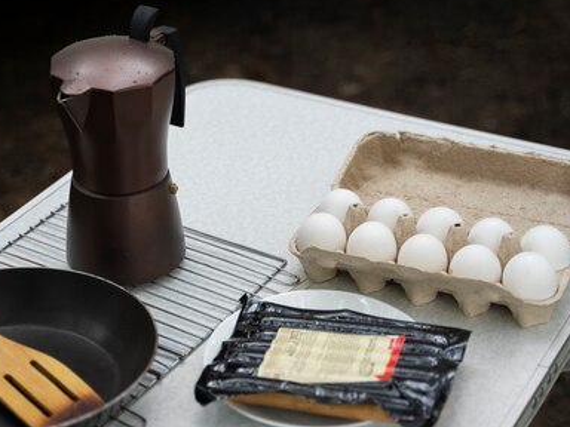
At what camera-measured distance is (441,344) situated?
1064 mm

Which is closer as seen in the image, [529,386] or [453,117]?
[529,386]

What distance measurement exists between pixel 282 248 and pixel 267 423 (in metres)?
0.33

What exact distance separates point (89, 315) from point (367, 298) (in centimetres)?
28

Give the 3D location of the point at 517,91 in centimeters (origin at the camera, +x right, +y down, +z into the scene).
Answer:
(65, -34, 320)

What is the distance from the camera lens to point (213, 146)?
5.03 feet

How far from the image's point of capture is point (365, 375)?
102 cm

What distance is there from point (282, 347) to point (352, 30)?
258cm

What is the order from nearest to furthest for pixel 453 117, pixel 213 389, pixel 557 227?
1. pixel 213 389
2. pixel 557 227
3. pixel 453 117

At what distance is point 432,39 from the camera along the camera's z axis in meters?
3.49

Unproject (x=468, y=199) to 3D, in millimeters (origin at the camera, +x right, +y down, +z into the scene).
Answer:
(216, -17, 1353)

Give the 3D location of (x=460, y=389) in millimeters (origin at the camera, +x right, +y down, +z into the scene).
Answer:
(164, 164, 1071)

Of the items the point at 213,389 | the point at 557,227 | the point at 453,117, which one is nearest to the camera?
the point at 213,389

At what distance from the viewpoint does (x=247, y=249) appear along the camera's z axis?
1288 millimetres

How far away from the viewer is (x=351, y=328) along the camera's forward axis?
1097 millimetres

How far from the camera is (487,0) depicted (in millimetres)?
3699

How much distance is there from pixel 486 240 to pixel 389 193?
0.20 metres

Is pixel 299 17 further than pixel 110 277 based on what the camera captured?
Yes

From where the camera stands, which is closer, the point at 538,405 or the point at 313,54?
the point at 538,405

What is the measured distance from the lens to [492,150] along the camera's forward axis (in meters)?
1.37

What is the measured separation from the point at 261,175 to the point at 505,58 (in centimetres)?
208

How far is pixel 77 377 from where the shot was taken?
1000 mm

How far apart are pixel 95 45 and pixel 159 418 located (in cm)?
37
